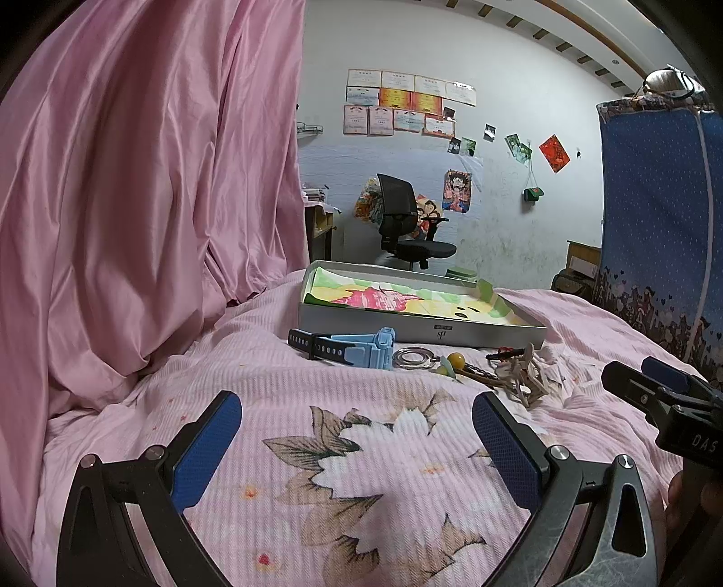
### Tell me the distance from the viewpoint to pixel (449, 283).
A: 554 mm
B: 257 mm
A: 554 mm

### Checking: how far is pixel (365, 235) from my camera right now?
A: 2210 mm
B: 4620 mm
A: 2210 mm

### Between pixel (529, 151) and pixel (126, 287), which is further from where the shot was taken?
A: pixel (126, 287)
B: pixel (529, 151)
B: pixel (529, 151)

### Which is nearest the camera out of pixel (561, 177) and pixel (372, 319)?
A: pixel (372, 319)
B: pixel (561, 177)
A: pixel (372, 319)

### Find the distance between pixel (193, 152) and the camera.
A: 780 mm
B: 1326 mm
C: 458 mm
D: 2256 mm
C: 458 mm

